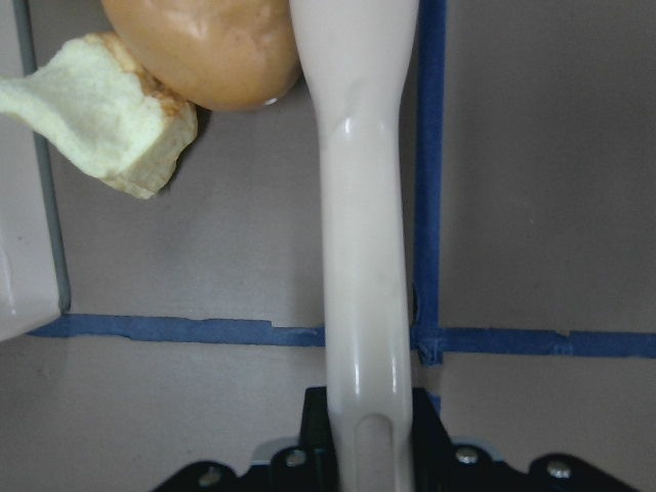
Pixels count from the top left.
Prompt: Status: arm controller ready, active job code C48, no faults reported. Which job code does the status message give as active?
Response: The active job code is C48.

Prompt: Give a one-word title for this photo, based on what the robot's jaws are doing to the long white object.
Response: Gripping

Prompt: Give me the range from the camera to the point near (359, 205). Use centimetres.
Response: 12.5 centimetres

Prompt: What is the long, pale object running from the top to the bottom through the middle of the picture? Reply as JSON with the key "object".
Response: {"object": "white handle"}

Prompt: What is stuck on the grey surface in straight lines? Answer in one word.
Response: Tape

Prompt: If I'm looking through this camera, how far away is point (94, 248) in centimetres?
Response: 19.0 centimetres

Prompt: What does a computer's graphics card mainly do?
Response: A graphics card mainly produces the images that are shown on the screen.

